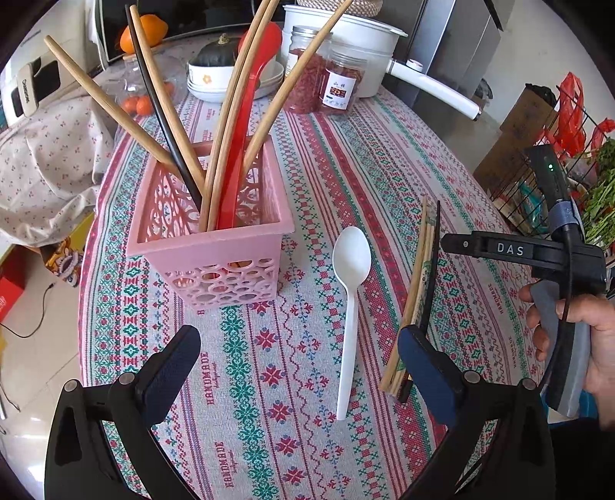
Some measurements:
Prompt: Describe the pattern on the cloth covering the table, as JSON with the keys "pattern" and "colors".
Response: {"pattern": "stripes of geometric and floral motifs", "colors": ["red", "green", "white"]}

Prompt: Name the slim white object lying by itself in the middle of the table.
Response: A plastic spoon

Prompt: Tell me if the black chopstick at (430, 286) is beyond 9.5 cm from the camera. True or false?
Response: true

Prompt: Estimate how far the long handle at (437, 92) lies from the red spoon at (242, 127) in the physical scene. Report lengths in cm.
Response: 44.5 cm

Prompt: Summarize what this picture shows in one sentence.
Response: A gripper's two dark jaws reach toward a patterned tabletop holding a pink basket of chopsticks, a white spoon and some loose chopsticks, with jars and a white pot behind and a person's hand on a black handle at the right.

